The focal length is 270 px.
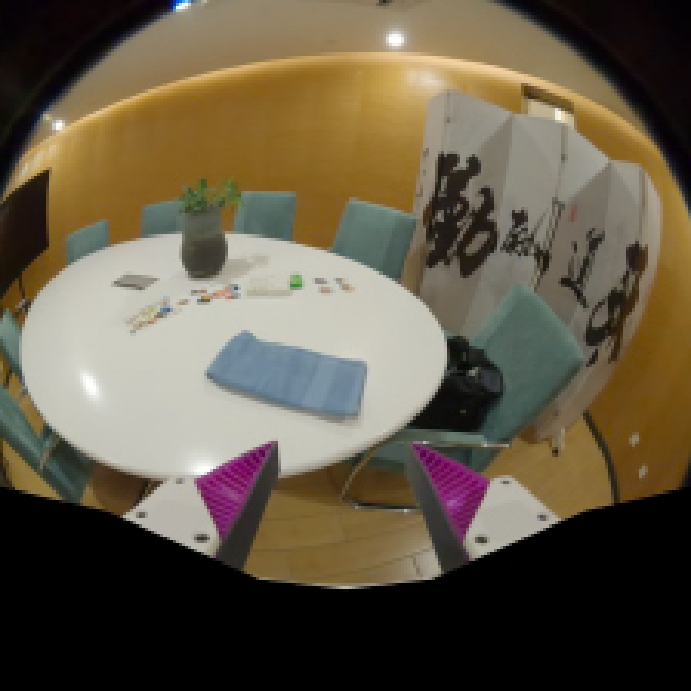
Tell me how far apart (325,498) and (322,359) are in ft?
2.66

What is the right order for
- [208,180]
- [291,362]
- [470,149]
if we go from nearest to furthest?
[291,362] → [470,149] → [208,180]

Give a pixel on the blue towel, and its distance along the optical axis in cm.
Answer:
(288,374), 58.4 cm

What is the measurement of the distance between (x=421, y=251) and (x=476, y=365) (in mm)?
983

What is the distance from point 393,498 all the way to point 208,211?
145.1 cm

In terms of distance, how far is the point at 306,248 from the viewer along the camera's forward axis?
132.0cm

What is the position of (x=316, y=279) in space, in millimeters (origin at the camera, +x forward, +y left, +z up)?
(1028, 116, 254)

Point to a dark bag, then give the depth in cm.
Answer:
(464,387), 78.5 cm

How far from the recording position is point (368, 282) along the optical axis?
105.8 cm

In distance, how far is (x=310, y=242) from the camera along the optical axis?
9.790 feet

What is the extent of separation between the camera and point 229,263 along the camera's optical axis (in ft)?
3.55

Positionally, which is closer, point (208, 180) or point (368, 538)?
point (368, 538)

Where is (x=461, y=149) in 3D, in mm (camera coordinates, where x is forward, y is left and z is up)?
(1109, -648, 1097)

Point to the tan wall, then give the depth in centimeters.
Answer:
(310, 140), 228.5 centimeters

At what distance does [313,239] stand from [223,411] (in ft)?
9.25

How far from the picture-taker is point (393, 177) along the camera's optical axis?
7.537 ft

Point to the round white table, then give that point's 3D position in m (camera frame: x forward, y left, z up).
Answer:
[140, 387], at (0.497, 0.490, -0.102)

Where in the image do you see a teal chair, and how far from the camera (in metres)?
(525, 356), 0.733 metres

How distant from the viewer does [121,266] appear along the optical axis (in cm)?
102.5

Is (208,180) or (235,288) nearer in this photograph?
(235,288)

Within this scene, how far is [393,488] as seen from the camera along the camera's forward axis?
1162 millimetres

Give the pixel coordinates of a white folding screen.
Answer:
(541, 217)

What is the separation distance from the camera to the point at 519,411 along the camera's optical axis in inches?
26.62
